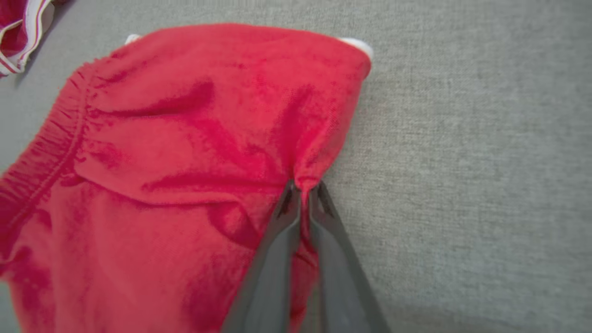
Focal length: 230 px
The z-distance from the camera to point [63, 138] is 116 mm.
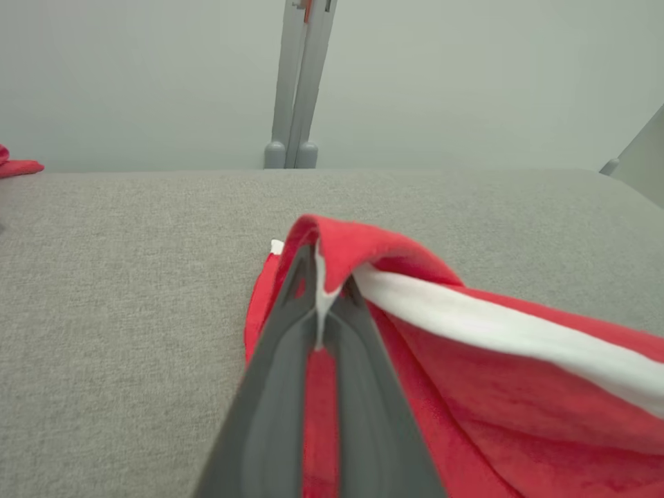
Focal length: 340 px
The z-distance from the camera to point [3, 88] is 422 mm.
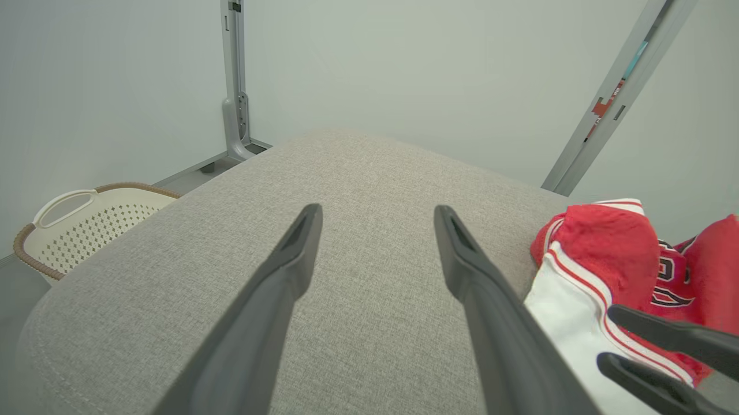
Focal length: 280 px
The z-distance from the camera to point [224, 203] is 295 mm.
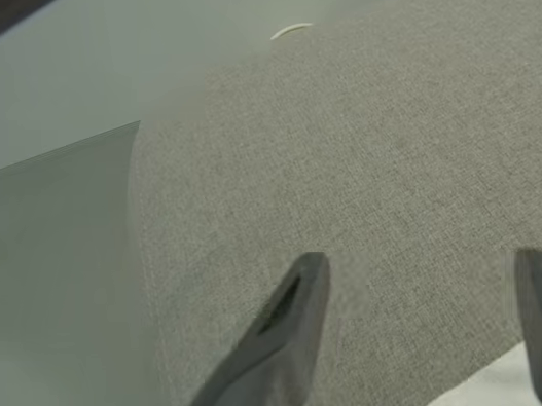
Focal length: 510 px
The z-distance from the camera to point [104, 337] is 655 mm.
